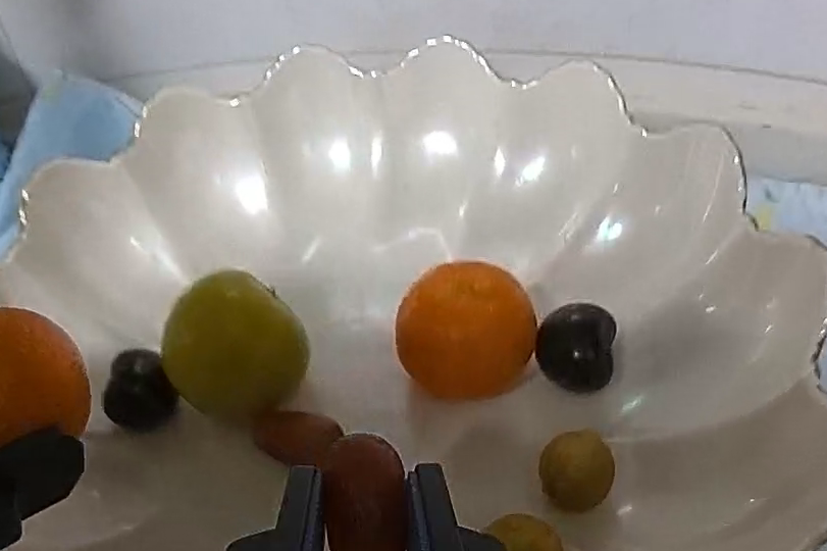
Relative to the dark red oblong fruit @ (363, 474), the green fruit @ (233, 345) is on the left in the image.
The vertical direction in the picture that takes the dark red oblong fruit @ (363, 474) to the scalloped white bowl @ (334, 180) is up.
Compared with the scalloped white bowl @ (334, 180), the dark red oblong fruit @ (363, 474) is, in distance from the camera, closer.
